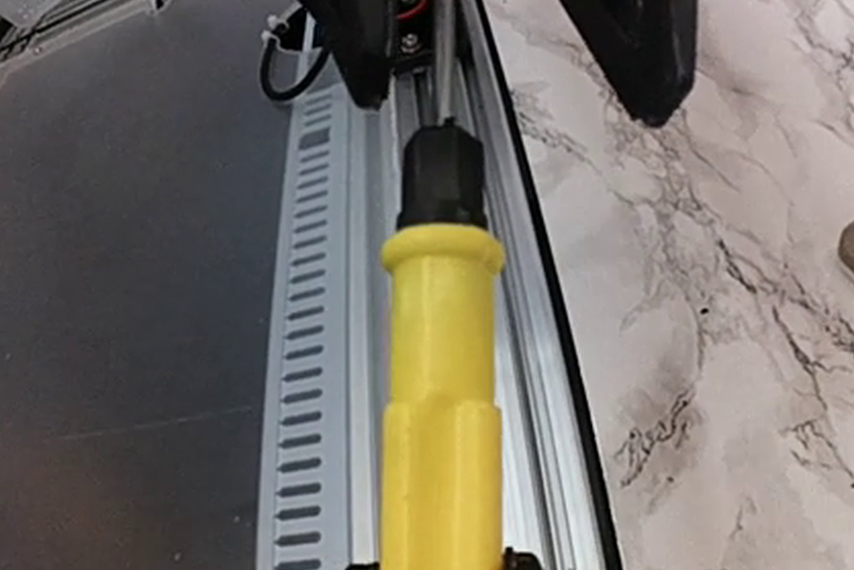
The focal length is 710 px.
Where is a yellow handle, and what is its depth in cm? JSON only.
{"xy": [444, 417], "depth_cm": 9.1}
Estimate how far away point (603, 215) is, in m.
0.31
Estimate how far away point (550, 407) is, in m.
0.26
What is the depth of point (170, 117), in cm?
48.3
